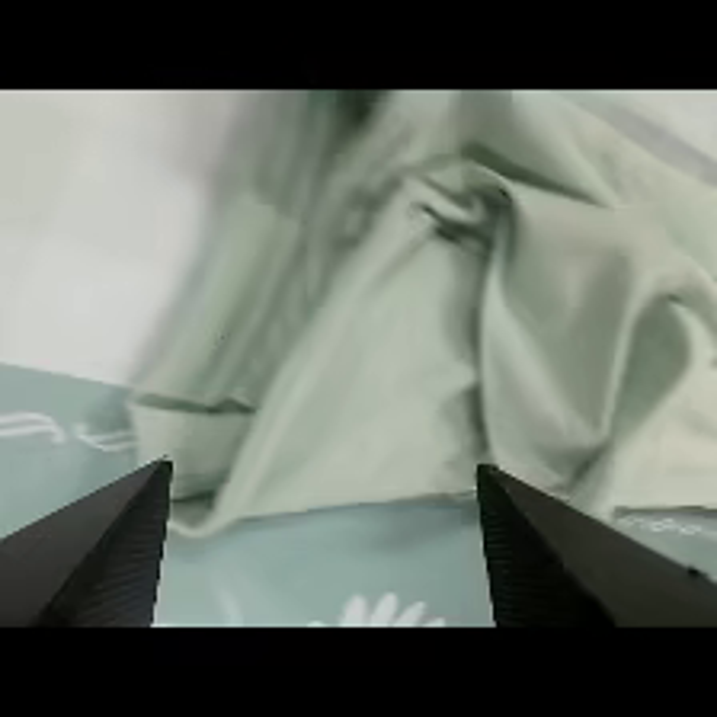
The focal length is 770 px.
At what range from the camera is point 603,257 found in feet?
1.185

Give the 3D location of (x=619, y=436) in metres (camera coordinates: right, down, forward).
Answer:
(0.155, 0.036, 0.418)

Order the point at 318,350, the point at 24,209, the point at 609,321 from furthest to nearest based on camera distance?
the point at 609,321 > the point at 318,350 > the point at 24,209

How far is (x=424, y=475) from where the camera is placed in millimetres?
348

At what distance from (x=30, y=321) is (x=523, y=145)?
0.201 metres

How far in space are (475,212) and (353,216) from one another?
0.197 ft

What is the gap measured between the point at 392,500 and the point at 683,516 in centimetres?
24.3

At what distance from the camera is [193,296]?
0.261m

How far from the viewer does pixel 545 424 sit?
0.382 m

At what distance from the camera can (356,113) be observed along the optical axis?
26.9 cm

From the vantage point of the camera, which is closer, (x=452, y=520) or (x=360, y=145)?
(x=360, y=145)

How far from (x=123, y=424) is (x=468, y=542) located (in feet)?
0.638

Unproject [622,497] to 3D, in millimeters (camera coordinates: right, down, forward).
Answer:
(164, 72, 437)

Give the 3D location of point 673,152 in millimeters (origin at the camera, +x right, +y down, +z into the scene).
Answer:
(157, -102, 356)

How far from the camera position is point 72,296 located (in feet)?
0.779

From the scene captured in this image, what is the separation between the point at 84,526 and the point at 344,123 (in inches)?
8.21

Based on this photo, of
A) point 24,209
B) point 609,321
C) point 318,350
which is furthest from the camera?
point 609,321

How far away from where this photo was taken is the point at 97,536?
0.288 ft

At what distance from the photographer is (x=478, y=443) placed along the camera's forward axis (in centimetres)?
36.1

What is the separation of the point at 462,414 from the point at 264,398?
0.340 ft

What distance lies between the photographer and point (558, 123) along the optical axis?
315 mm

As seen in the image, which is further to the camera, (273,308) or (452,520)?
(452,520)
